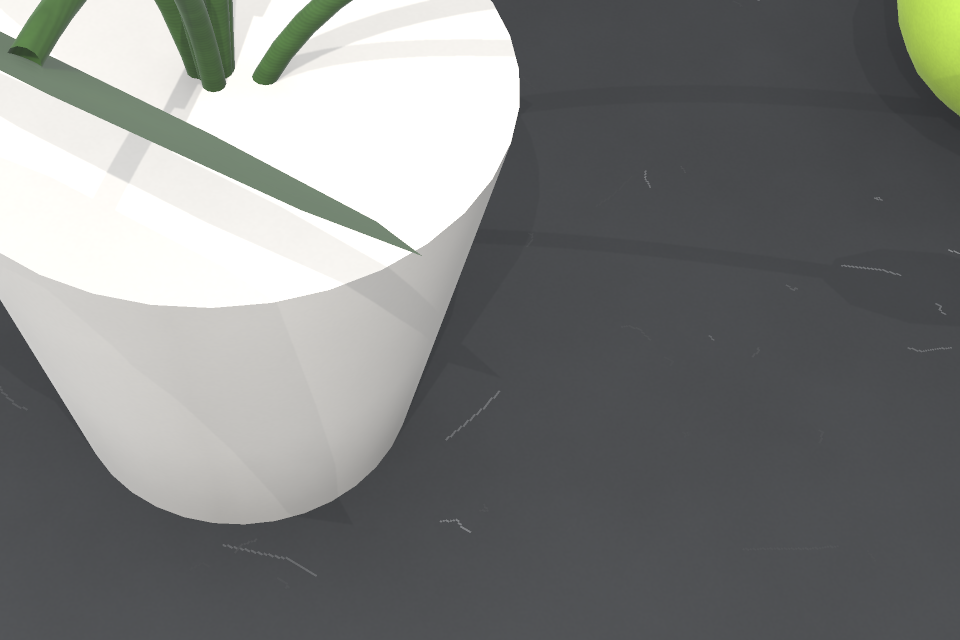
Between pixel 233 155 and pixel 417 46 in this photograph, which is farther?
pixel 417 46

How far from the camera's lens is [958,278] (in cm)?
34.8

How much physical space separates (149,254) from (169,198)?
0.037ft

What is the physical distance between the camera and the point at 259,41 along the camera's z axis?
248 millimetres

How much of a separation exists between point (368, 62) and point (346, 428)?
2.63 inches

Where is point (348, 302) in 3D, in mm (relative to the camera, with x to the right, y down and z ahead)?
(-20, -3, 224)

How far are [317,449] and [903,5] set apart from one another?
191mm

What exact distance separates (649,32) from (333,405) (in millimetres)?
180

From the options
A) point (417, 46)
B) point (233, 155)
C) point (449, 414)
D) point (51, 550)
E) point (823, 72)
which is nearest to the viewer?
point (233, 155)

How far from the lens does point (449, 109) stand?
24.2cm

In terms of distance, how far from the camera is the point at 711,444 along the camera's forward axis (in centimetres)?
31.4

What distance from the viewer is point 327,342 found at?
0.762 feet

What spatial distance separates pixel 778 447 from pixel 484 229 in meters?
0.09

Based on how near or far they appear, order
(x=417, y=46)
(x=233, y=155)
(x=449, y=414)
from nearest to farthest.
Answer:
(x=233, y=155)
(x=417, y=46)
(x=449, y=414)

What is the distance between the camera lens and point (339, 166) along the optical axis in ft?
0.76

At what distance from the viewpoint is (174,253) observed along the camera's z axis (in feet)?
0.72

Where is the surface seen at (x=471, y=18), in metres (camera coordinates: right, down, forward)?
(-0.001, -0.053, 0.256)

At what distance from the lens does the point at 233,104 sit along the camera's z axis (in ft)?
0.78

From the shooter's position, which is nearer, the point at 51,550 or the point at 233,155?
the point at 233,155

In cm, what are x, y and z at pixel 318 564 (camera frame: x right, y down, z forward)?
(-3.2, 4.8, 28.9)

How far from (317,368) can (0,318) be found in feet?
0.37

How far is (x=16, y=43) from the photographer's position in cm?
16.1

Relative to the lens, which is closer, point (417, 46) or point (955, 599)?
point (417, 46)
